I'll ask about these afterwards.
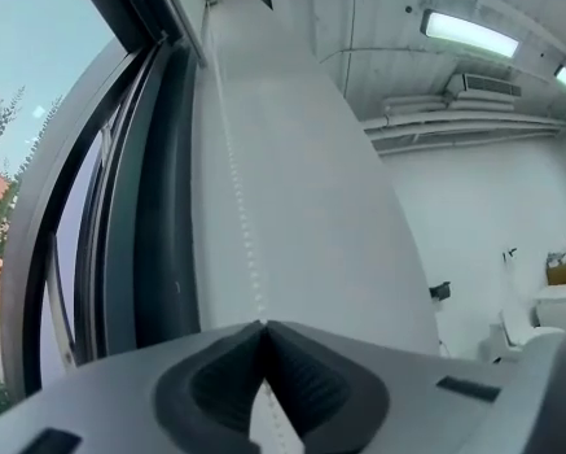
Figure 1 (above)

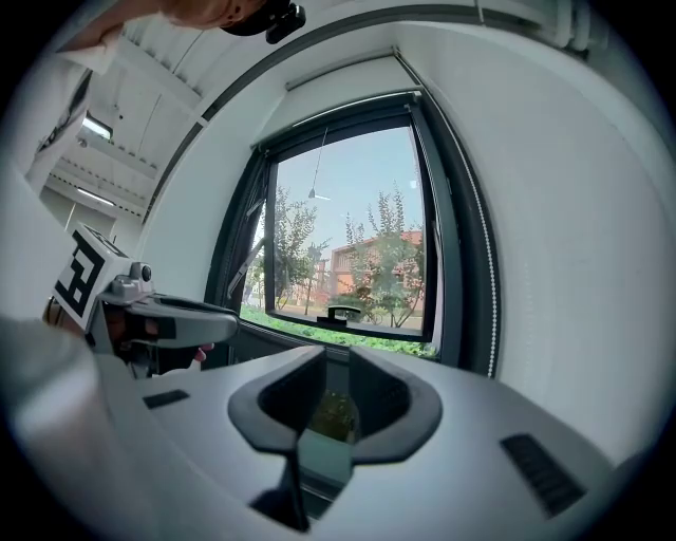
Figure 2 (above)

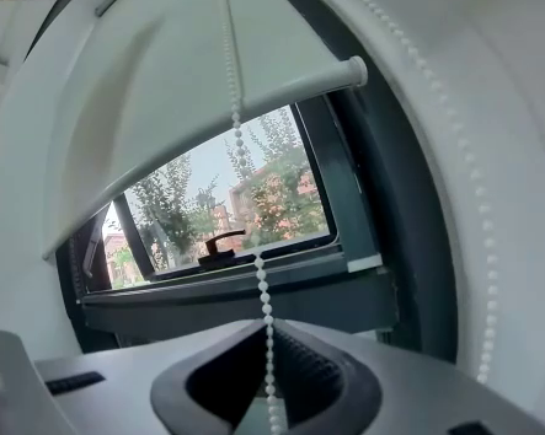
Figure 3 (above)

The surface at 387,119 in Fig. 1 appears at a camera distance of 1.527 meters.
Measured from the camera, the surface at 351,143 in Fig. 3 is 0.175 meters away.
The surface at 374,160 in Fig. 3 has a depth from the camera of 0.146 meters.
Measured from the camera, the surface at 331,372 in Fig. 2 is 0.292 meters away.
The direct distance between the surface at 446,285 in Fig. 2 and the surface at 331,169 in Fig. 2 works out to 0.592 meters.
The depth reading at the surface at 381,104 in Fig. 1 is 1.617 meters.
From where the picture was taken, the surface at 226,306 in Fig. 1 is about 0.179 meters away.
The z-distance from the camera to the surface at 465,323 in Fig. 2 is 0.216 meters.
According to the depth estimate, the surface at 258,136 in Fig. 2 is 0.586 meters from the camera.
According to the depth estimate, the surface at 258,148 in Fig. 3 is 0.421 meters from the camera.
